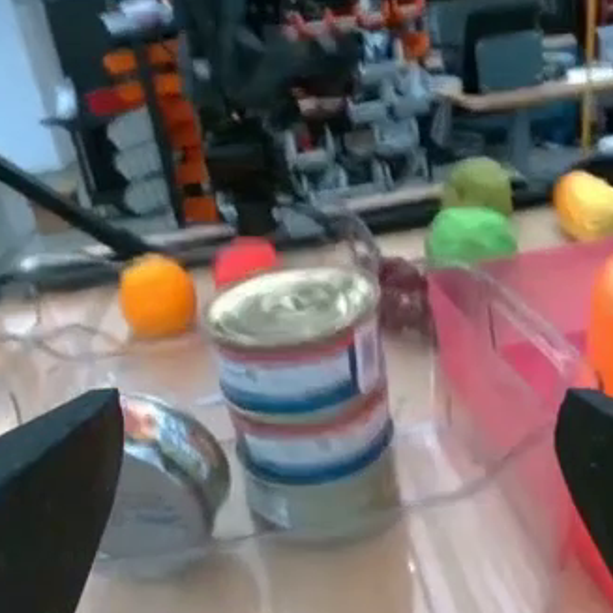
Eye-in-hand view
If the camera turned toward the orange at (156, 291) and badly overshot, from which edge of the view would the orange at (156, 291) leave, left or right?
right
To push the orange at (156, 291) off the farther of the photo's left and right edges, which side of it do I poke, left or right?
left
